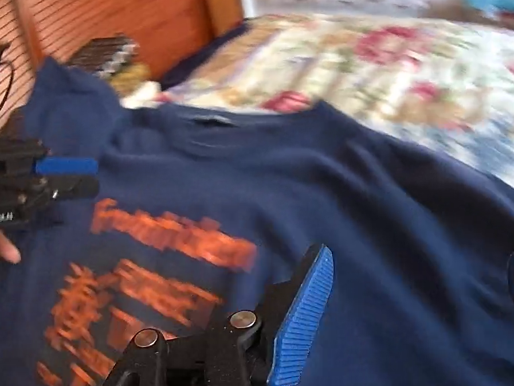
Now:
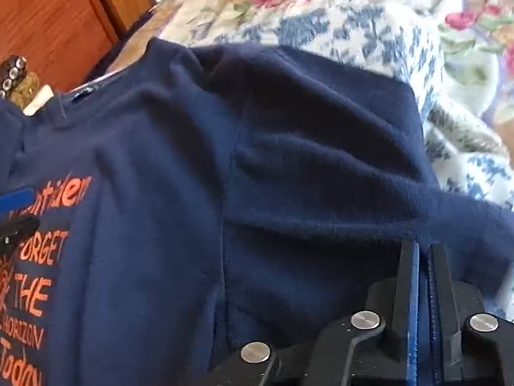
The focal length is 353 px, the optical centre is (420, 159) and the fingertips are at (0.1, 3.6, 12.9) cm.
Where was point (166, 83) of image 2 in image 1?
[348, 165]
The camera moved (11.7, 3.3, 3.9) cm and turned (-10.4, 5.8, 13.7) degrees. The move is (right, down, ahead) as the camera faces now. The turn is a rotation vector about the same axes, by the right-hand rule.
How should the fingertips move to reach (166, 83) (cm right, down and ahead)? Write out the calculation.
In image 1: (348, 165)
Lens distortion: too large to triangulate
Depth ≈ 21.7 cm
Right of the camera ≈ -19.7 cm
Down from the camera ≈ -5.9 cm
From the fingertips = (right, down, depth) − fingertips = (-19.7, -5.9, 21.7) − (0.1, 3.6, 12.9) = (-19.8, -9.5, 8.8) cm
Between the fingers? no
